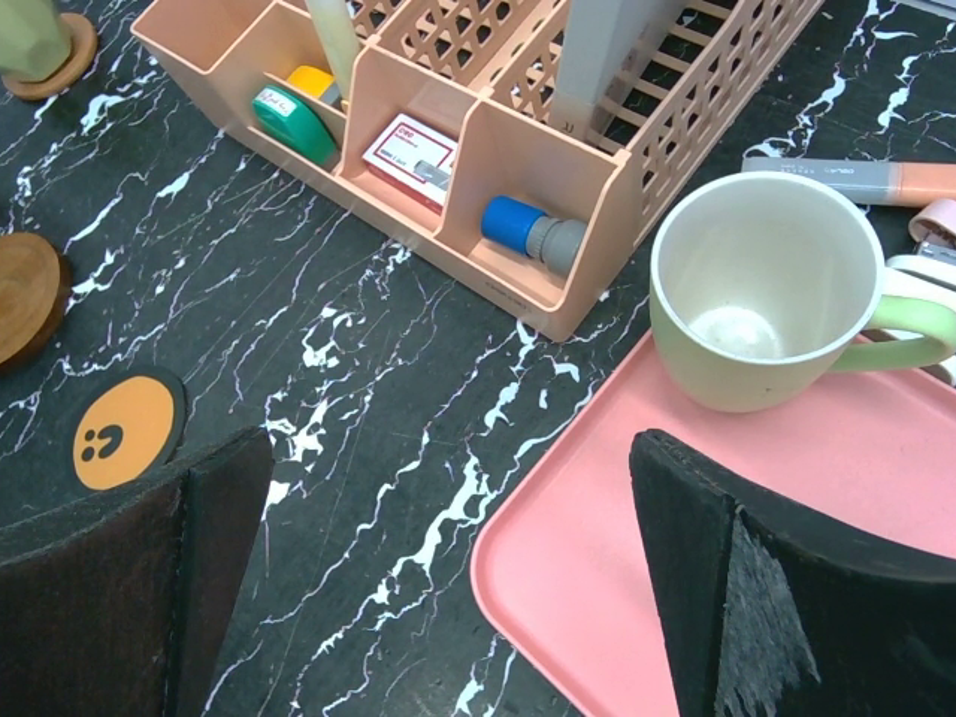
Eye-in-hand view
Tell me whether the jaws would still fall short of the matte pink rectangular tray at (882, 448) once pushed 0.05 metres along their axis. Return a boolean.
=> True
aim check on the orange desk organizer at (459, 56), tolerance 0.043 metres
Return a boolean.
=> False
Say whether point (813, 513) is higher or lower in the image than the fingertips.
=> Lower.
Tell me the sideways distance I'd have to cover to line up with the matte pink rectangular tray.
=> Right by 0.197 metres.
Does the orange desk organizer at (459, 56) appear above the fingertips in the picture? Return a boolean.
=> True.
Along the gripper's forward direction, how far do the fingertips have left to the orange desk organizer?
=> 0.357 metres.
